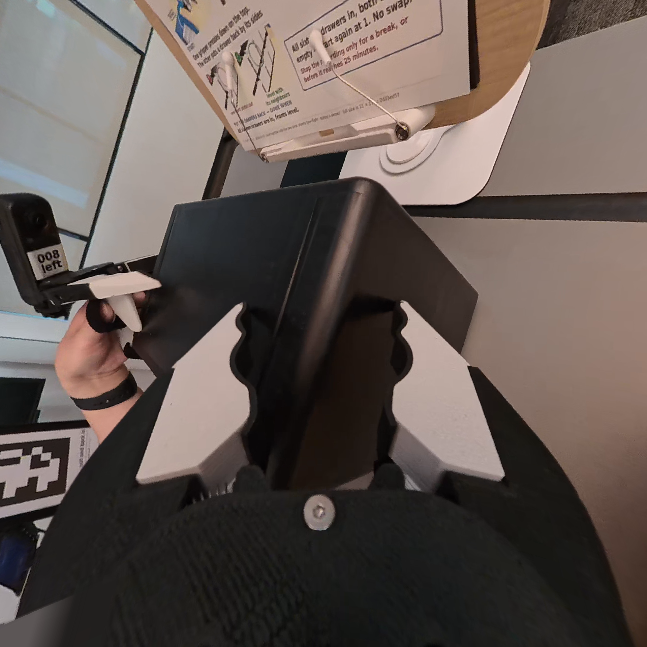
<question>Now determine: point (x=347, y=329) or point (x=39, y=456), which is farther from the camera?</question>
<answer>point (x=39, y=456)</answer>
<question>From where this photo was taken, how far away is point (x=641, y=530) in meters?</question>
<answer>0.183 meters</answer>
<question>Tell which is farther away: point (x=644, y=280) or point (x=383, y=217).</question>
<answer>point (x=644, y=280)</answer>
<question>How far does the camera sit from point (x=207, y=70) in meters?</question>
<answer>0.286 meters</answer>
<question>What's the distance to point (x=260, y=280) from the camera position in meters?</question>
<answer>0.153 meters</answer>
